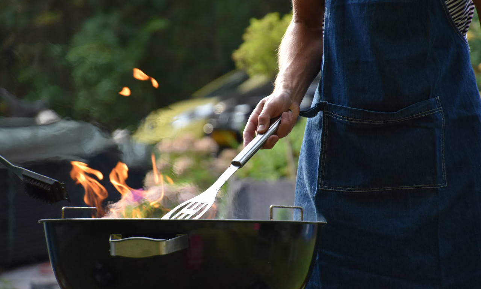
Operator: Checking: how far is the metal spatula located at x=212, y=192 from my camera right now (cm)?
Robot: Maybe 124.8 centimetres.
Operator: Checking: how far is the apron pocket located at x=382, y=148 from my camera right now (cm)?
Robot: Maybe 135.8 centimetres.
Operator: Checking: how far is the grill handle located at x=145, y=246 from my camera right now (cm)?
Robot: Maybe 108.5 centimetres.
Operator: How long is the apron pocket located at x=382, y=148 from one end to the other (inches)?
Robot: Looks like 9.5 inches.
